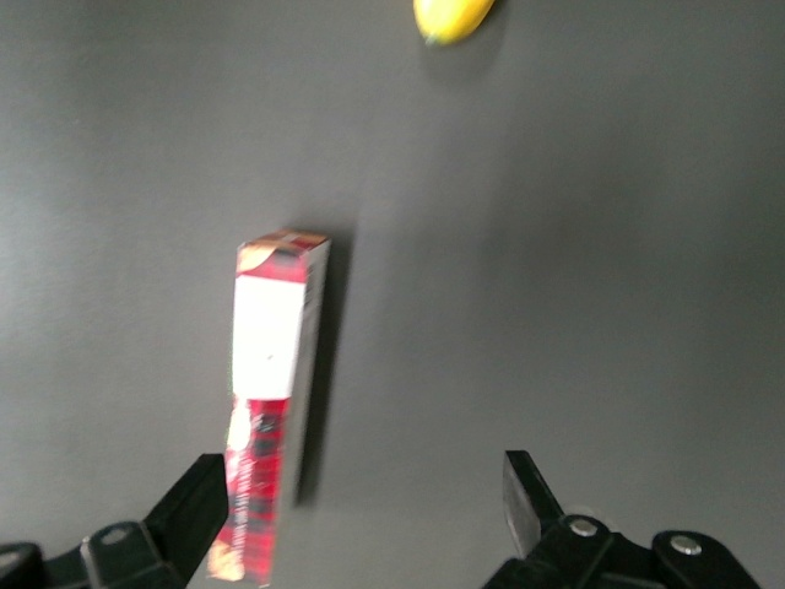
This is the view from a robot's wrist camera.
* **lateral correction for the red cookie box @ <275, 393> (centimeters; count right as positive):** -6.7
* **the red cookie box @ <275, 393> depth (centimeters):** 31.5
